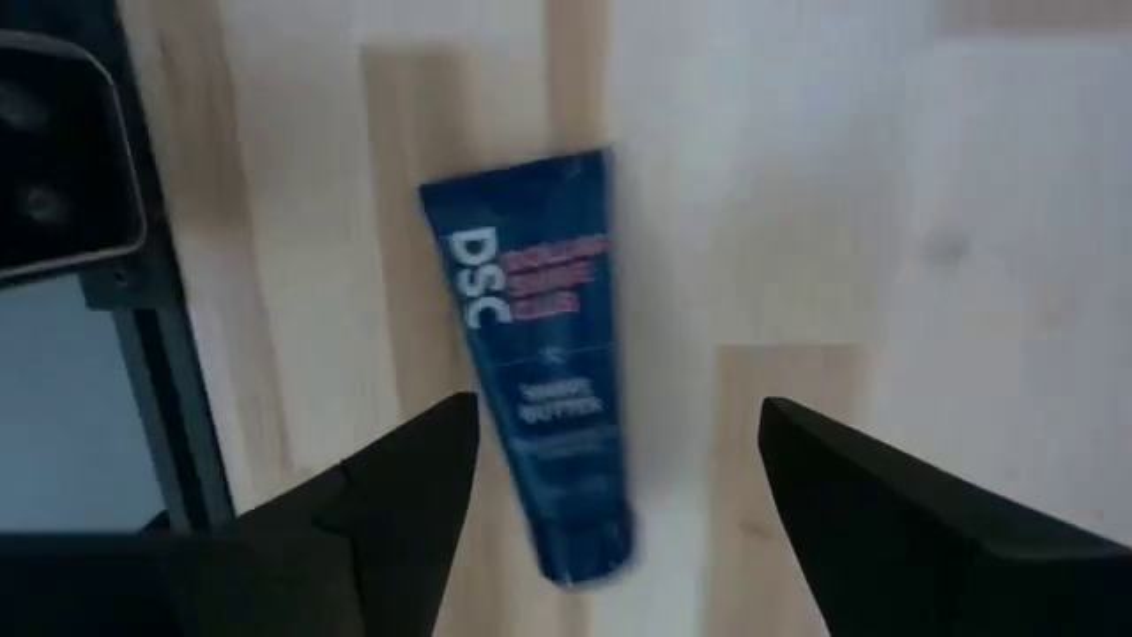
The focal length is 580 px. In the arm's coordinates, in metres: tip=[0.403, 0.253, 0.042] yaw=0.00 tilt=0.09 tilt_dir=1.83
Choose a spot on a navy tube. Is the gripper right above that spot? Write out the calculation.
Navy tube: at (533, 368)
Going straight down, the gripper lands at: (614, 370)
Error right in the image ≈ -0.019 m
Error up in the image ≈ 0.001 m
Image right, in the arm's axes = (cos(yaw), sin(yaw)) = (cos(0.00), sin(0.00)) = (1.000, 0.000)
Image up, in the arm's axes = (-sin(yaw), cos(yaw)) = (0.000, 1.000)
Move = error right * image right + error up * image up = -0.019 * (1.000, 0.000) + 0.001 * (0.000, 1.000) = (-0.019, 0.001) m
Target = tip + move = (0.403, 0.253) + (-0.019, 0.001) = (0.384, 0.254) m
Length of the move = sqrt((-0.019)^2 + 0.001^2) = 0.019 m
Lined up (within 0.02 m)? 0.019 < 0.02, so yes
